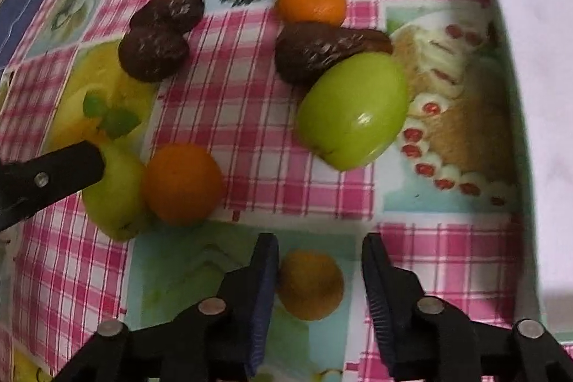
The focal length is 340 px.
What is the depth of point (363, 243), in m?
0.117
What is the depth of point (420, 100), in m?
0.154
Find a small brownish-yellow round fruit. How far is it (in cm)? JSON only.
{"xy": [310, 278], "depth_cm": 11.5}
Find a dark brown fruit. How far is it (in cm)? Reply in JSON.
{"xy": [153, 54], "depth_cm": 16.9}
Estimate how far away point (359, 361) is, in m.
0.119
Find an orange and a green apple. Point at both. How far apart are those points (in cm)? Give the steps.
Orange: at (181, 189), depth ≈ 13.2 cm
Green apple: at (352, 114), depth ≈ 12.0 cm
Gap across the image ≈ 7.5 cm
Depth gap = 13.2 - 12.0 = 1.2 cm
Distance = √(gap across the image² + depth gap²) = √(7.5² + 1.2²) = 7.6 cm
